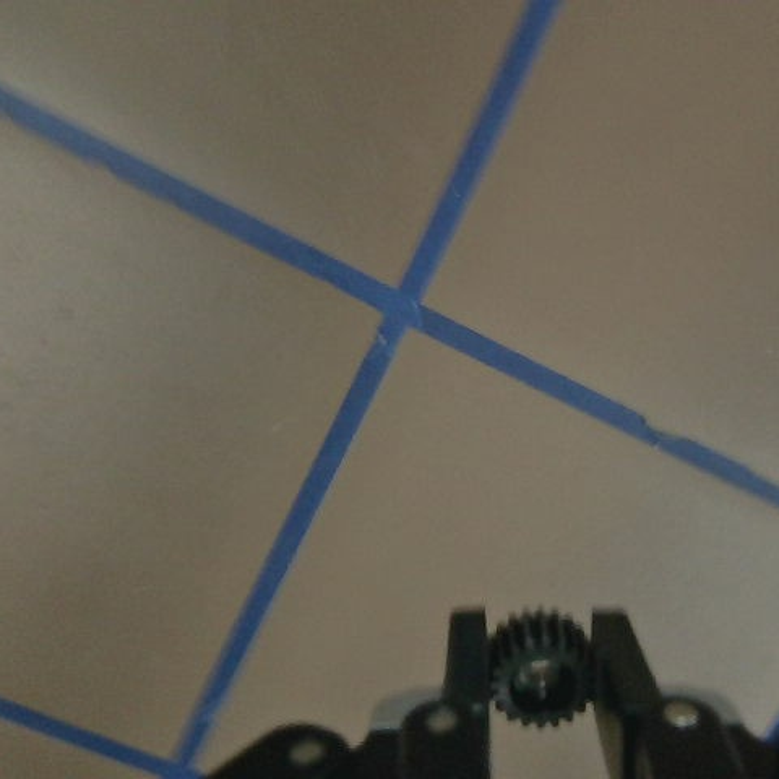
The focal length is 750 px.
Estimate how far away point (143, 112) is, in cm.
26.5
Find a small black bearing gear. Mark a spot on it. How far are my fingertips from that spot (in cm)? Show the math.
Where the fingertips would meet: pixel (539, 661), depth ≈ 16.0 cm
Small black bearing gear: pixel (539, 666), depth ≈ 13.7 cm
Ahead = object depth - fingertip depth = 13.7 - 16.0 = -2.3 cm
Right of the fingertips ≈ -0.2 cm
Down from the fingertips ≈ -0.7 cm
Total distance = sqrt(ahead^2 + right^2 + down^2) = sqrt((-2.3)^2 + (-0.2)^2 + (-0.7)^2) = 2.4 cm
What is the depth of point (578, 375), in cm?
29.7
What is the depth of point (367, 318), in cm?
28.8
